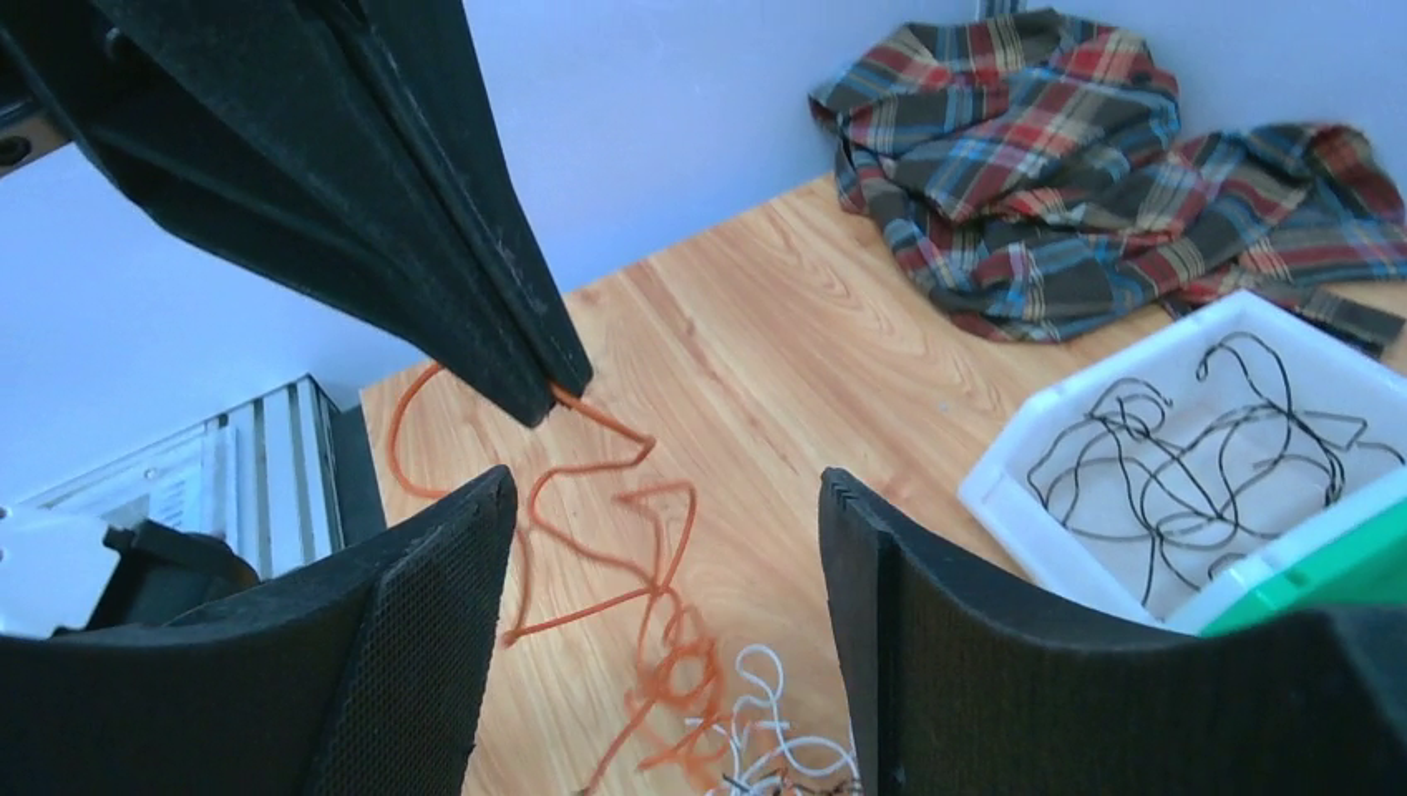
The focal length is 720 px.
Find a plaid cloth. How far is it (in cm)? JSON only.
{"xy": [1057, 216], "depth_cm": 51.4}
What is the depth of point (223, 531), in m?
0.506
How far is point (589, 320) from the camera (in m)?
0.593
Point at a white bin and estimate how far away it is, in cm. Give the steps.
Position in the image: (1291, 456)
Opposite edges: (1125, 351), (1271, 574)
Span in the image = √((1271 - 1125)² + (574 - 351)²) = 267 px
Real span ≈ 12.3 cm
Depth = focal length · real span / span in the image = 720 · 12.3 / 267 = 33.2 cm
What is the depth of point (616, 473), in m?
0.477
